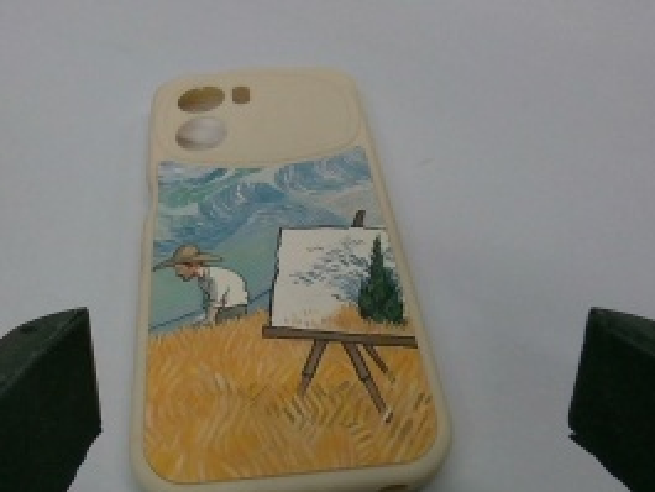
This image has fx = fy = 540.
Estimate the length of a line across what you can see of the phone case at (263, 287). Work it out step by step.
Physical size ≈ 7.9 cm
Opposite edges: (142, 298), (408, 274)
Size in the image = √((408 - 142)² + (298 - 274)²) = 267 px
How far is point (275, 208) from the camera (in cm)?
17.5
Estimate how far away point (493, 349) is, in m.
0.159
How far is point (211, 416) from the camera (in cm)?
13.5
